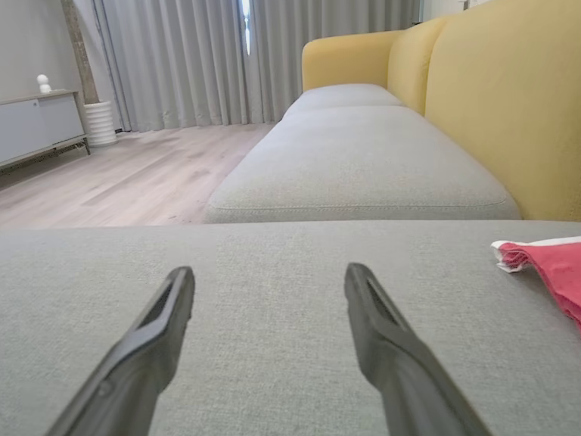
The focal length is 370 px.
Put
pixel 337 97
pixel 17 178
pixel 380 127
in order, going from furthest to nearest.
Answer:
1. pixel 17 178
2. pixel 337 97
3. pixel 380 127

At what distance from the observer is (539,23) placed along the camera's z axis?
66.9cm

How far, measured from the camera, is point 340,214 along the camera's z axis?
64.8 cm

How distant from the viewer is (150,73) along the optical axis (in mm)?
3720

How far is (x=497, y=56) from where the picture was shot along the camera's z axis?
83.0cm

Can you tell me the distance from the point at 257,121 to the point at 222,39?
794 millimetres

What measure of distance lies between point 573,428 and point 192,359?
225 mm

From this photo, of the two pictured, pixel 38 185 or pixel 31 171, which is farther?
pixel 31 171

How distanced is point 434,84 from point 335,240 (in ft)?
4.011

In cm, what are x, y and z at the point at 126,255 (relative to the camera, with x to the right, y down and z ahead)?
(-18.2, 4.1, 40.1)

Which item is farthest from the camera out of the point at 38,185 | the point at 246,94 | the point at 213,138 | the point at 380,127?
the point at 246,94

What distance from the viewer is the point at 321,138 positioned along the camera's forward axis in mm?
988

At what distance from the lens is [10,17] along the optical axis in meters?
2.615

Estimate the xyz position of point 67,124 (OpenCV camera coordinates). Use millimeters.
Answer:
(-1656, -698, 2707)

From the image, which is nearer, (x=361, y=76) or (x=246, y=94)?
(x=361, y=76)

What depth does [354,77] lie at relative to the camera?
106.84 inches

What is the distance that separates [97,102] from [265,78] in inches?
60.04

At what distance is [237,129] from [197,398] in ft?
11.220

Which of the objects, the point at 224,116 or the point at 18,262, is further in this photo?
the point at 224,116

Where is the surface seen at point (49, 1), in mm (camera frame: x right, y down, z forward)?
(-1974, -1783, 3003)

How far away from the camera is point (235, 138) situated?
307.1 centimetres

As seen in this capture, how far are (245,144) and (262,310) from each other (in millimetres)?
2617

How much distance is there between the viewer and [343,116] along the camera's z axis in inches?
51.83
